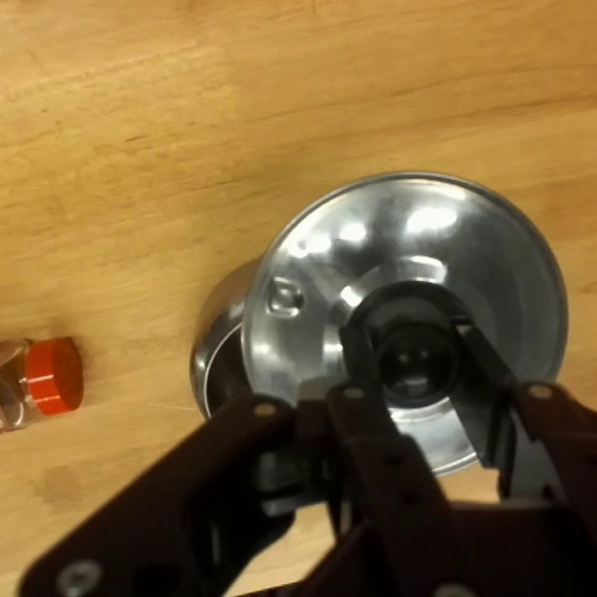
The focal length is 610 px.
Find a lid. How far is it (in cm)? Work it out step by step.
Location: (51, 363)
Opposite edges: (48, 339), (60, 413)
Apparent size = √((60 - 48)² + (413 - 339)²) = 75 px
Physical size ≈ 4.2 cm
Distance from the camera = focal length × physical size / apparent size = 610 × 4.2 / 75 = 34.2 cm
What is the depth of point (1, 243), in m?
0.34
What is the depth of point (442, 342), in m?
0.16
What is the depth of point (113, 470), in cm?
40.5
